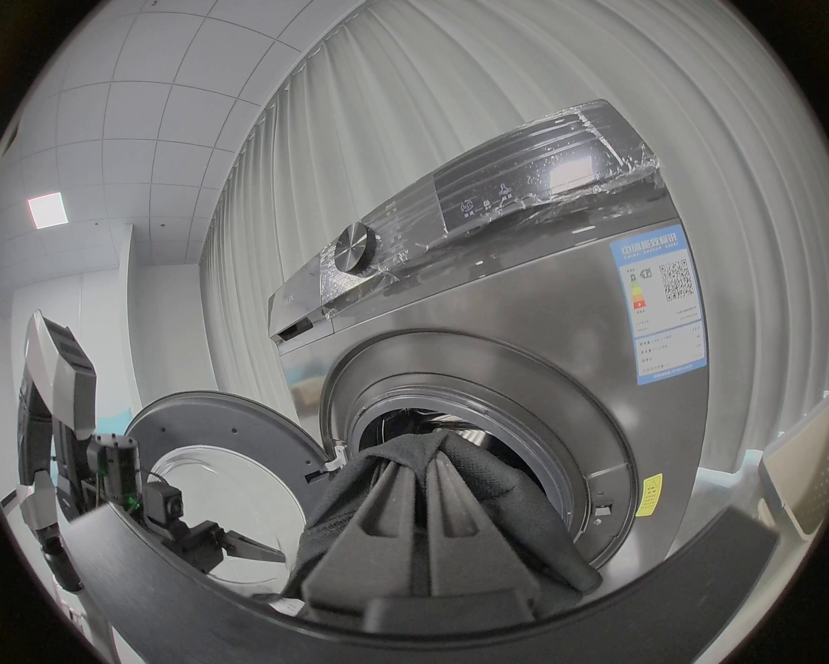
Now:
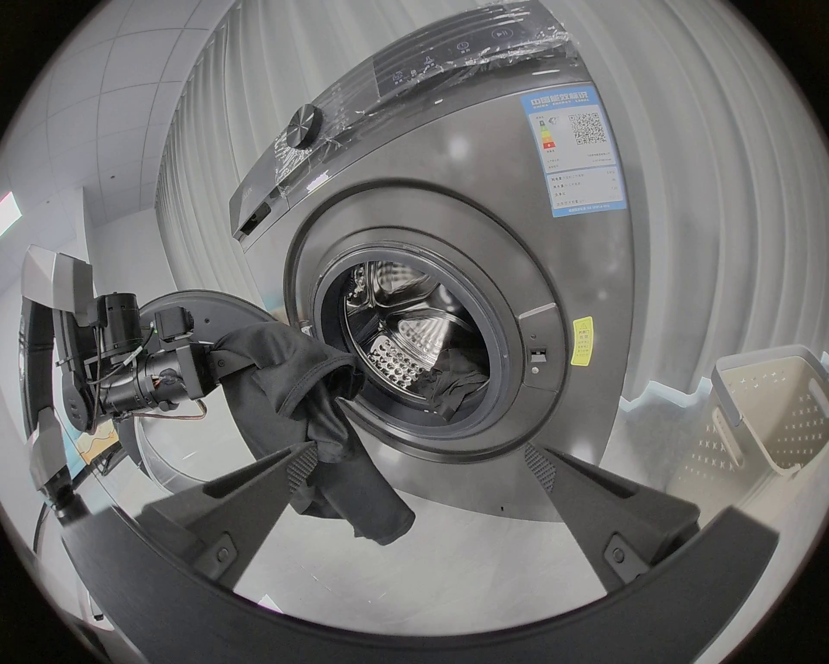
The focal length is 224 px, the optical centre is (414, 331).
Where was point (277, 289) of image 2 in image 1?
[312, 402]
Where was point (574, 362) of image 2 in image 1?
[639, 514]
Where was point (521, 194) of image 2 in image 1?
[604, 358]
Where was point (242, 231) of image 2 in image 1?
[280, 336]
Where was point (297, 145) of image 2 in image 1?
[347, 270]
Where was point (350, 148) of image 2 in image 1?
[408, 287]
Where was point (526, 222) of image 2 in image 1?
[607, 388]
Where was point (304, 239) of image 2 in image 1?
[347, 366]
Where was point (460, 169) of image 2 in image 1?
[538, 328]
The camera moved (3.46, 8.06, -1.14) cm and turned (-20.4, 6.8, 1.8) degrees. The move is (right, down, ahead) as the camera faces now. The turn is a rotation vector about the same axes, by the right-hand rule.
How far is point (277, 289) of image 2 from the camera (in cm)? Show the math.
In image 1: (312, 402)
Lens distortion: too large to triangulate
Depth by eye: about 37.4 cm
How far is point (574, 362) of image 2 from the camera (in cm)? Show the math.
In image 1: (639, 514)
Lens distortion: too large to triangulate
Depth by eye: about 20.3 cm
